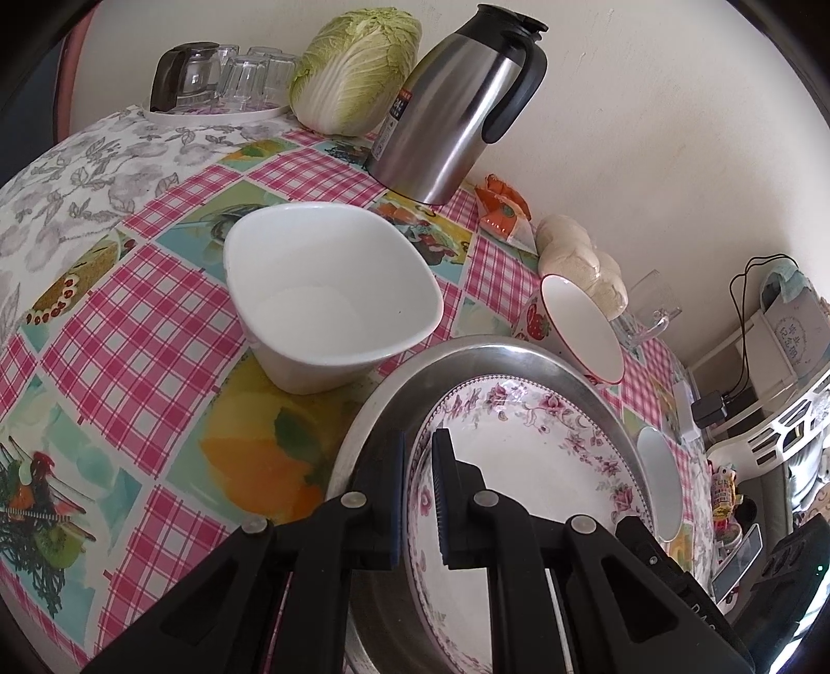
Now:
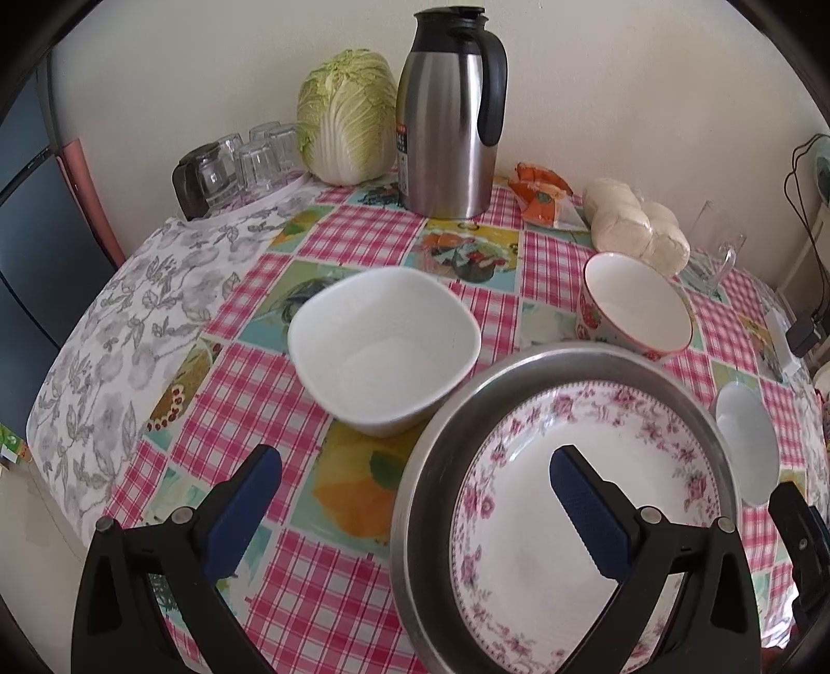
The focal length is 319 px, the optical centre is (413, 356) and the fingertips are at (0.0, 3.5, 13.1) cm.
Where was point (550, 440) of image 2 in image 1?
[482, 432]
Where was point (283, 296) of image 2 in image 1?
[219, 211]
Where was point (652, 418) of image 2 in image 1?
[576, 429]
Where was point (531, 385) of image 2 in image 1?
[480, 370]
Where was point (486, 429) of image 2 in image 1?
[435, 398]
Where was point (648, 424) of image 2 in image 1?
[572, 435]
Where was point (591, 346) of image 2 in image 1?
[540, 351]
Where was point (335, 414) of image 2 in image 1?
[257, 343]
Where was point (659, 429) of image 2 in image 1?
[583, 441]
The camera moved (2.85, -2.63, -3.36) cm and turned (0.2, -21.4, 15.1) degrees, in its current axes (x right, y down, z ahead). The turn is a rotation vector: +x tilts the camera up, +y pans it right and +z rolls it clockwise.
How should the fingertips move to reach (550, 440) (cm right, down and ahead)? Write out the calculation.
In image 1: (482, 432)
Lens distortion: too large to triangulate
Depth by eye ≈ 17.7 cm
Right of the camera ≈ 8.3 cm
Down from the camera ≈ 5.1 cm
From the fingertips = (right, down, depth) − fingertips = (8.3, 5.1, 17.7) − (0.0, 3.5, 13.1) = (8.3, 1.6, 4.6) cm
Between the fingers? no
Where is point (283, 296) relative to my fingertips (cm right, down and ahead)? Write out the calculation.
In image 1: (219, 211)
Lens distortion: too large to triangulate
Depth by eye ≈ 29.8 cm
Right of the camera ≈ -13.1 cm
Down from the camera ≈ -6.0 cm
From the fingertips = (right, down, depth) − fingertips = (-13.1, -6.0, 29.8) − (0.0, 3.5, 13.1) = (-13.1, -9.5, 16.7) cm
Between the fingers? no
